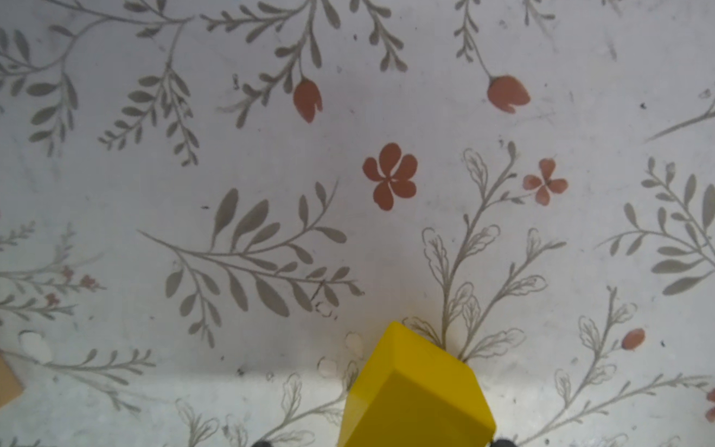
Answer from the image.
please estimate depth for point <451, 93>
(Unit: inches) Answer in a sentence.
Point <451, 93> lies at roughly 4.2 in from the camera.
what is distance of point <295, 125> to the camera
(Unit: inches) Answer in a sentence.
Along the camera's viewing axis, point <295, 125> is 4.4 in out.
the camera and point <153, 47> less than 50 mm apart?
no
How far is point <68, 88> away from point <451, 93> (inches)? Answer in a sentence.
A string stretched from point <68, 88> to point <451, 93> would measure 4.3 in.
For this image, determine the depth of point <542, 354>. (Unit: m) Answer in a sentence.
Point <542, 354> lies at roughly 0.111 m from the camera.
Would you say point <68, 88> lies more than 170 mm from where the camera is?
no
